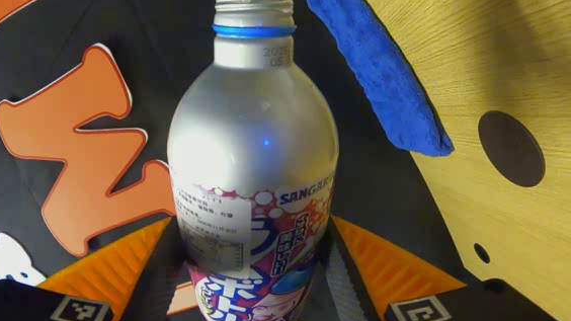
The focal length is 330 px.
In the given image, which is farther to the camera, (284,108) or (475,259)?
(475,259)

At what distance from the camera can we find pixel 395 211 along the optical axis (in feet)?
1.94

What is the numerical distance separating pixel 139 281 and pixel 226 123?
68 mm

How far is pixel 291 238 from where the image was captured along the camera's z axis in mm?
110

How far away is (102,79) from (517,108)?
0.59 m

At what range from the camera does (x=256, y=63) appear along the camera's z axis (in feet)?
0.30

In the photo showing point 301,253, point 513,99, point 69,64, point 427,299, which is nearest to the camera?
point 427,299

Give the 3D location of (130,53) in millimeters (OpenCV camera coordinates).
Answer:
(-269, -203, 484)

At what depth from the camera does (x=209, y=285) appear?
0.13 meters

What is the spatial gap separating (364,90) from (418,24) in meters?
0.24

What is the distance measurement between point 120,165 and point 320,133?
19.66 inches

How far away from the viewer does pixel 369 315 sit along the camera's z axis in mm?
84

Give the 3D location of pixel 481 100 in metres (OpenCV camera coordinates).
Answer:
(0.192, -0.053, 0.269)

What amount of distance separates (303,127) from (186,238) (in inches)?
2.66

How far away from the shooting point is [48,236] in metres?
0.54

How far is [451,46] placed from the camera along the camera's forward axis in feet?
0.85

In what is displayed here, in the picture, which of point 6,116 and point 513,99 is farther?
point 6,116

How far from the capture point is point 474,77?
257 mm

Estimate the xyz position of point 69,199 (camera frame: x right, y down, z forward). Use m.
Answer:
(-0.399, 0.108, 0.514)

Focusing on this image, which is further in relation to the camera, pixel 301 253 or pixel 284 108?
pixel 301 253

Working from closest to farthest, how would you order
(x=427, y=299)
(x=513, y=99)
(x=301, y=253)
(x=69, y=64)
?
1. (x=427, y=299)
2. (x=301, y=253)
3. (x=513, y=99)
4. (x=69, y=64)

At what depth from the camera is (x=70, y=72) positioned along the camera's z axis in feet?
1.54

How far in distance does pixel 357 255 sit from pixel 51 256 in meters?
0.72
